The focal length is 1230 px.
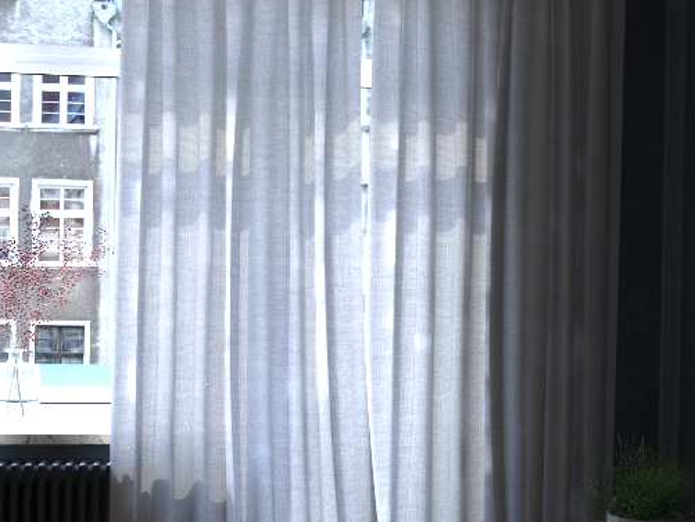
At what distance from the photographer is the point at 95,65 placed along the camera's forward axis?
4700 millimetres

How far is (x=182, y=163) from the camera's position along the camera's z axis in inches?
171

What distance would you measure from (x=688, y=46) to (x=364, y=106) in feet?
4.13

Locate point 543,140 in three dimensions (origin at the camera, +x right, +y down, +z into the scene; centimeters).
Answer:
(71, -44, 445)

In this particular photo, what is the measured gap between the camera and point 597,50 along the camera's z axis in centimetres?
447

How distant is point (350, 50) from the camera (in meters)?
4.43

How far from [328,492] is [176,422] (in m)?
0.59

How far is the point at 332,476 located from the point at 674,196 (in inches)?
65.3

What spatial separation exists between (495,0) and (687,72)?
76 centimetres

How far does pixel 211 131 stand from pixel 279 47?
1.25 feet

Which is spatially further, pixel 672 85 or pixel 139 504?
pixel 672 85

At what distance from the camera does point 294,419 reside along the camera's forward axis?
439 cm

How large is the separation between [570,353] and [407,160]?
3.03 ft

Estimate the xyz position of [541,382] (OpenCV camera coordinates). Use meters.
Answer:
(0.71, 0.44, 4.46)

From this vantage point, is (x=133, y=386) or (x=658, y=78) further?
(x=658, y=78)

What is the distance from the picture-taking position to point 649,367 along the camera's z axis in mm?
4726

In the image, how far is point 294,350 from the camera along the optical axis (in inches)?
173

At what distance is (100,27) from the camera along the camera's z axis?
4.73 meters

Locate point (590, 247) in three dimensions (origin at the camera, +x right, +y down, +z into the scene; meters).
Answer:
(0.89, -0.05, 4.48)

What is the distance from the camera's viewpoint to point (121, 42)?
4.37 m

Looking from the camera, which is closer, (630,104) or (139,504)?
(139,504)
